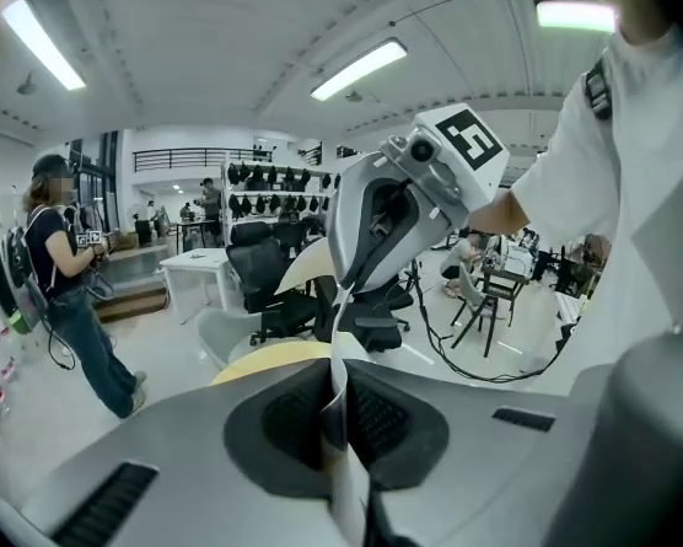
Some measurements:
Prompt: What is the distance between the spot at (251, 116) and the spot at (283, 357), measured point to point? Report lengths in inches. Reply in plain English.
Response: A string stretched from the spot at (251, 116) to the spot at (283, 357) would measure 150.4 inches.

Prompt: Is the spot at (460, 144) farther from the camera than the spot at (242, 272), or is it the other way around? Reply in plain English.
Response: Depth comparison of the spot at (460, 144) and the spot at (242, 272): the farther is the spot at (242, 272).

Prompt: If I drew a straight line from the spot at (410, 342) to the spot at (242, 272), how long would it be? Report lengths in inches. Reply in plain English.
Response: The distance of the spot at (410, 342) from the spot at (242, 272) is about 70.2 inches.

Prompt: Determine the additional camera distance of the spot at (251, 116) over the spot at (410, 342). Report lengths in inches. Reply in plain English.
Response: The range offset of the spot at (251, 116) beyond the spot at (410, 342) is 23.2 inches.

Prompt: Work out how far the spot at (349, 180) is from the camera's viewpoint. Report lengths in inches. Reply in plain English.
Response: The camera is separated from the spot at (349, 180) by 5.0 inches.

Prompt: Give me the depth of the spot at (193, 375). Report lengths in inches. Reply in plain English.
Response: The estimated depth of the spot at (193, 375) from the camera is 46.3 inches.

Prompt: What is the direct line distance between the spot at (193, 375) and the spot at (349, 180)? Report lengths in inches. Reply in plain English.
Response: In the real scene, the spot at (193, 375) and the spot at (349, 180) are separated by 73.4 inches, point to point.

